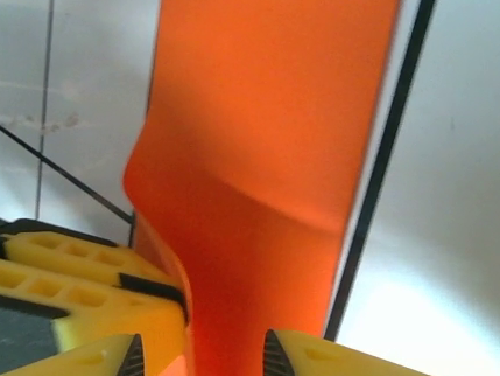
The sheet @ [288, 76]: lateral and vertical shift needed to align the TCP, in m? 0.025 m to the right, 0.041 m up
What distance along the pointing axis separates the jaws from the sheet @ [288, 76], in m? Roughly 0.065 m
